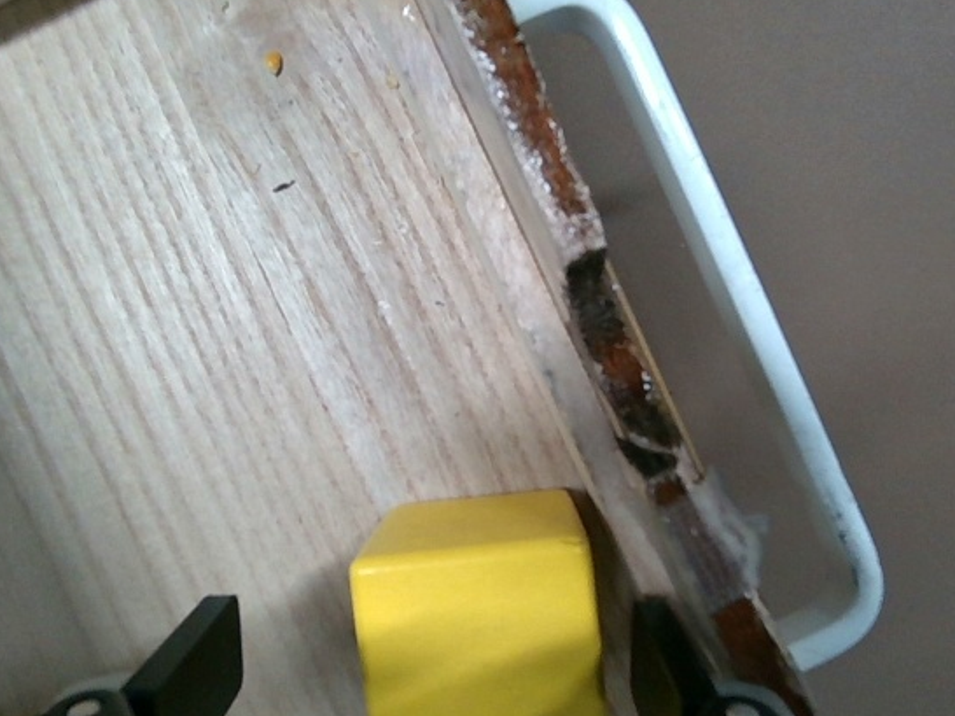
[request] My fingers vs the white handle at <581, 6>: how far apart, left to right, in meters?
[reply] Right by 0.032 m
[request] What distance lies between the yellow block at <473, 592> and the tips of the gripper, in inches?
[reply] 1.3 in
